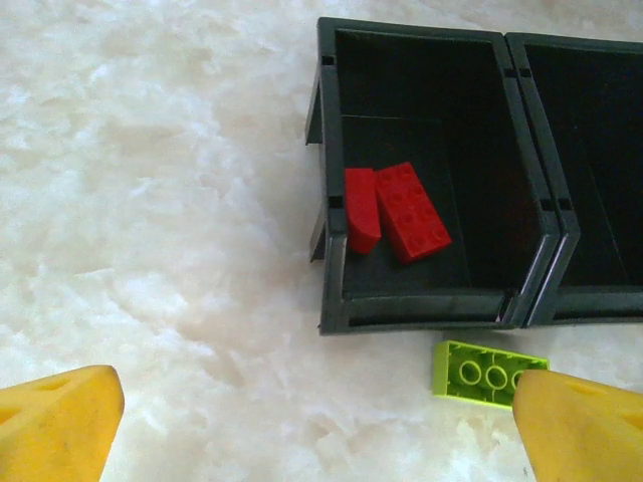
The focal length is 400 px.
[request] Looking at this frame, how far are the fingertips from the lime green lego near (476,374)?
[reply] The gap is 170 mm.
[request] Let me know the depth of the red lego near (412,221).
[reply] 255 mm.
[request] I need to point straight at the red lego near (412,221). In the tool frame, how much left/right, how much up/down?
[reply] The alignment correction needed for the red lego near (412,221) in the gripper's frame is 61 mm to the right and 27 mm down.
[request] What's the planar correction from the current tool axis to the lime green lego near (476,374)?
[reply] It's 93 mm to the right and 97 mm down.
